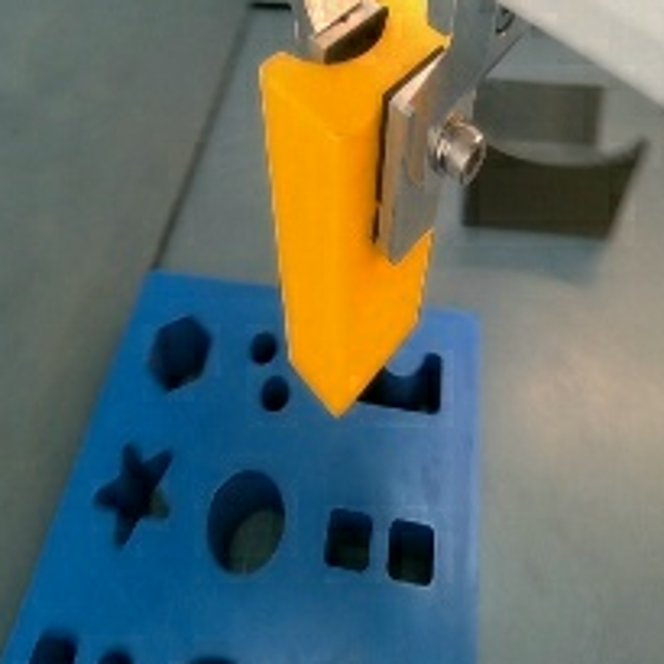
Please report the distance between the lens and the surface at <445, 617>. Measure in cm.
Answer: 24.9 centimeters
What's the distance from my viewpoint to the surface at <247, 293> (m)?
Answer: 0.342 meters
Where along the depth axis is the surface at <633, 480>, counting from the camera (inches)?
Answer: 12.6 inches
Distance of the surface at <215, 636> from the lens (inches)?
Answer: 10.0 inches
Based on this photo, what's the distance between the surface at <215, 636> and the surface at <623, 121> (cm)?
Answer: 46.0 centimeters
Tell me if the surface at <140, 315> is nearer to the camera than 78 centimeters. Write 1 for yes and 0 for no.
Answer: 1
